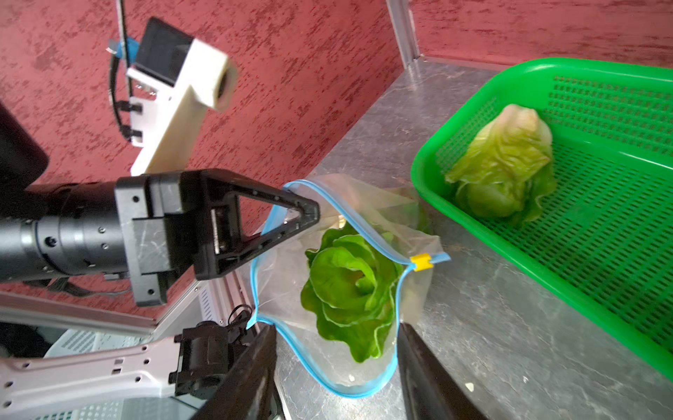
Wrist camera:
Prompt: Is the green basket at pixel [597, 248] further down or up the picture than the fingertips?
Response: Up

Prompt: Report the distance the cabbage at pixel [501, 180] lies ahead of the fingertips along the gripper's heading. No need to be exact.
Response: About 8 in

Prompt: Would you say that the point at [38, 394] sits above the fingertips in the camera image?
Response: No

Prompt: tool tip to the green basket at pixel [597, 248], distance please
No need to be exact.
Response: About 15 in

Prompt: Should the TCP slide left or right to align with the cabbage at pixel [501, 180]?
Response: Right

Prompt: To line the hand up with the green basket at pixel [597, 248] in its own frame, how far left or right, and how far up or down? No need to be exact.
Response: Right 13 in, down 3 in

